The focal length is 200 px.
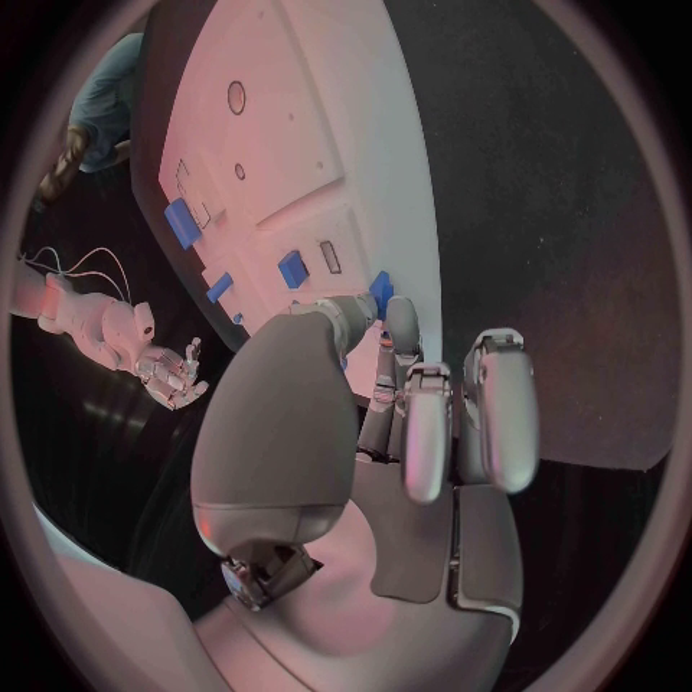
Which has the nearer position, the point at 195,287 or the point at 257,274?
the point at 257,274

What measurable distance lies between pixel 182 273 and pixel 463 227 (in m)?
0.611

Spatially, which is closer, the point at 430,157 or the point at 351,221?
the point at 430,157

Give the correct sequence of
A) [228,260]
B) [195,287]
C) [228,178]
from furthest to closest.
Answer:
[195,287]
[228,260]
[228,178]

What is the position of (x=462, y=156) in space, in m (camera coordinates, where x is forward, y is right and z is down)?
(0.078, 0.061, -0.083)

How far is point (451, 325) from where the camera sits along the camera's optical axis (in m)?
0.155

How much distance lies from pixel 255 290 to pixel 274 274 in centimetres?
6.5

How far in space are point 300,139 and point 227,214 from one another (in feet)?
0.474

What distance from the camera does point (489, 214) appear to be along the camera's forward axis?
90mm

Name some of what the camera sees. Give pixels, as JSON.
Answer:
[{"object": "board", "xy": [346, 117]}]

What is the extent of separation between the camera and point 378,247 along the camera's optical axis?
0.456 ft

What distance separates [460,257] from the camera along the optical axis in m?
0.117

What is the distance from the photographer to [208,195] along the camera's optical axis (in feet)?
0.538

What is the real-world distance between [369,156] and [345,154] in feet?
0.054

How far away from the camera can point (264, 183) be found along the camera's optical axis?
13.4 cm

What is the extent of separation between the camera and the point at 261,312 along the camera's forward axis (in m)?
0.282

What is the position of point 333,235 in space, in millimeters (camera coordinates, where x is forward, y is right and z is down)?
(142, -12, -68)

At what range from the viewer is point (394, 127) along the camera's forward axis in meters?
0.082
